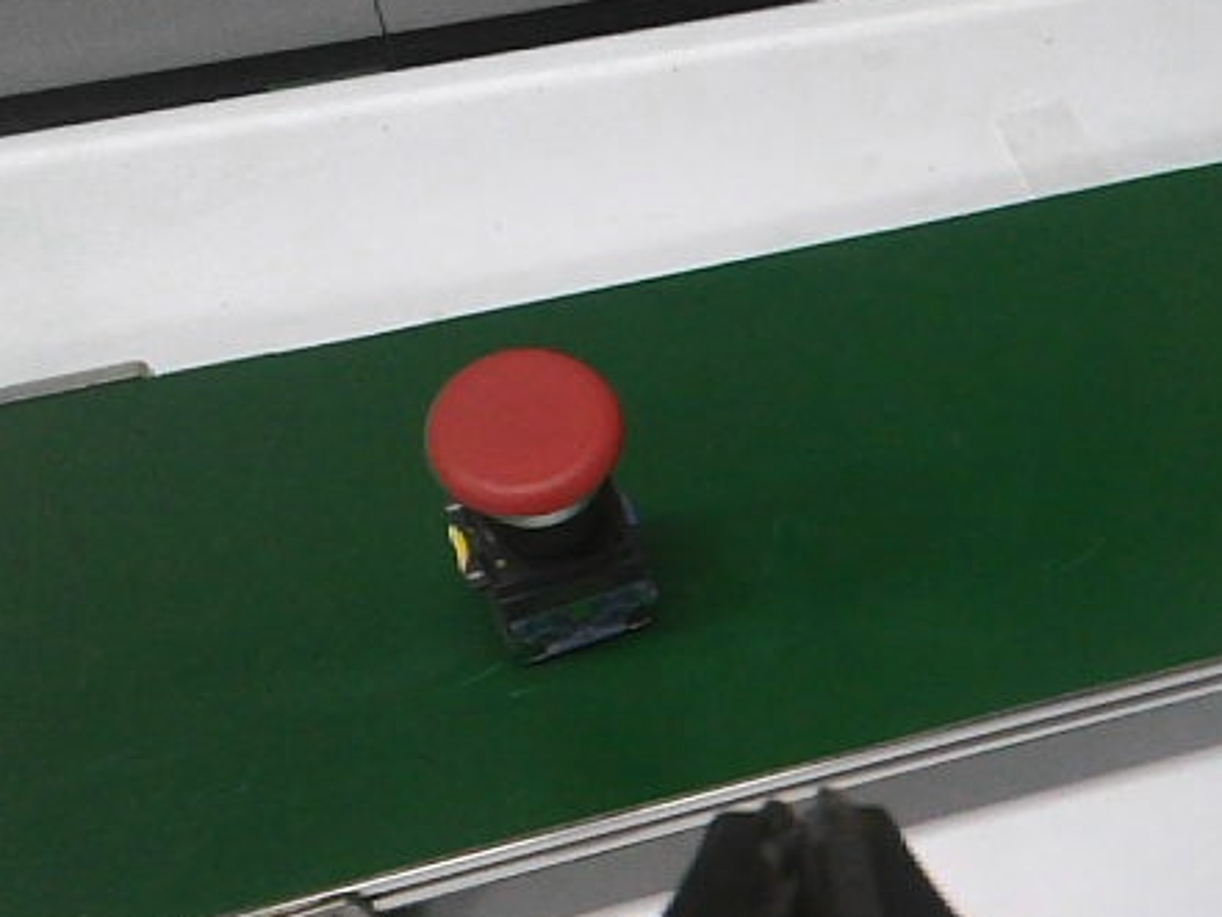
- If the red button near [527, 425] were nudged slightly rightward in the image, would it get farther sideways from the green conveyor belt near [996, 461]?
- No.
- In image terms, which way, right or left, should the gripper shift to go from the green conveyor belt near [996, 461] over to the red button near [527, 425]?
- Left.
